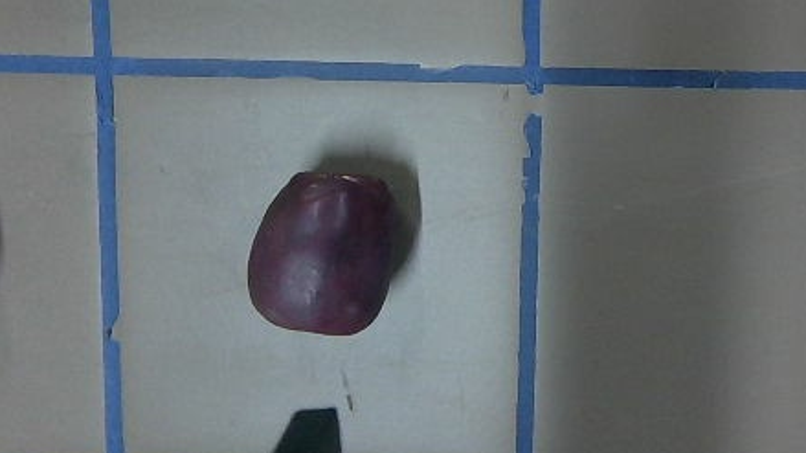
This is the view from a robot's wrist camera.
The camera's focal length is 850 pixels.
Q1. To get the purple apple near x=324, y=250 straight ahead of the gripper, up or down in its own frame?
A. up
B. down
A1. B

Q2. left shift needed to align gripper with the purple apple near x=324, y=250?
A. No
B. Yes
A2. B

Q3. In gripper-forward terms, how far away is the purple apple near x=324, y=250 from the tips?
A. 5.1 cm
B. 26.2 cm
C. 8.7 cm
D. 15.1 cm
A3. B

